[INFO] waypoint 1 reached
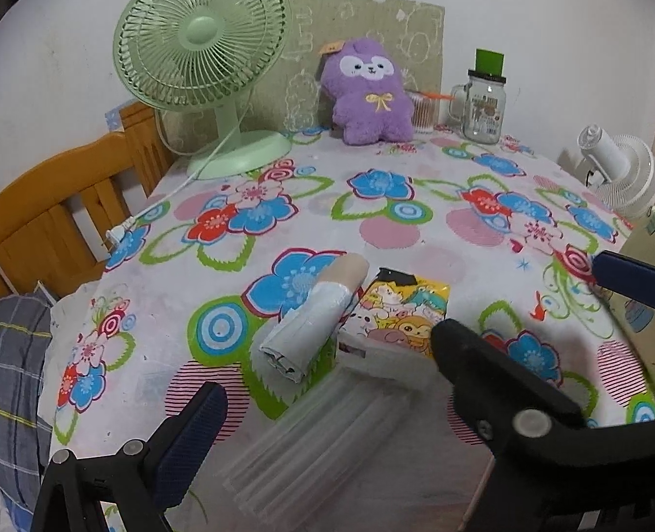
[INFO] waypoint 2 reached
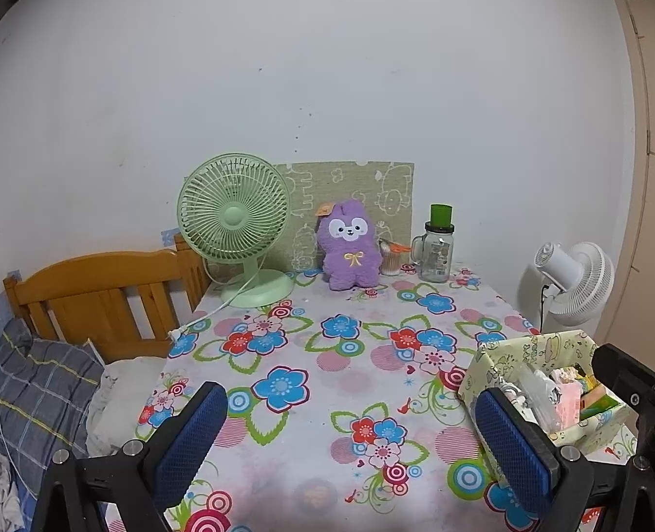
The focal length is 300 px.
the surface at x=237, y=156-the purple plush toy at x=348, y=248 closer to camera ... the surface at x=237, y=156
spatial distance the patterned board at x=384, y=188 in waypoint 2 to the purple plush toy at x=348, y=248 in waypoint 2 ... 0.211 m
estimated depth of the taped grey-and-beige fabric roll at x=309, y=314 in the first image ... 0.179 m
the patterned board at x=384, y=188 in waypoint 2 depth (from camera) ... 0.769 m
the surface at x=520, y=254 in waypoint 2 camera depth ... 0.868 m
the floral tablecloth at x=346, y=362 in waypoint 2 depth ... 0.456 m
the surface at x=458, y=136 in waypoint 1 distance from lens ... 0.509 m
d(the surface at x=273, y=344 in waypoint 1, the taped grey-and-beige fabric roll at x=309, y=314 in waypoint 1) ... 0.029 m
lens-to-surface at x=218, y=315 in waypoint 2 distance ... 0.612 m
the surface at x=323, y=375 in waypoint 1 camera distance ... 0.164 m
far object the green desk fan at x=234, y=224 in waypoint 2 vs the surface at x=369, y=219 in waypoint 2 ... the surface at x=369, y=219 in waypoint 2
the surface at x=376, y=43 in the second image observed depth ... 0.616 m
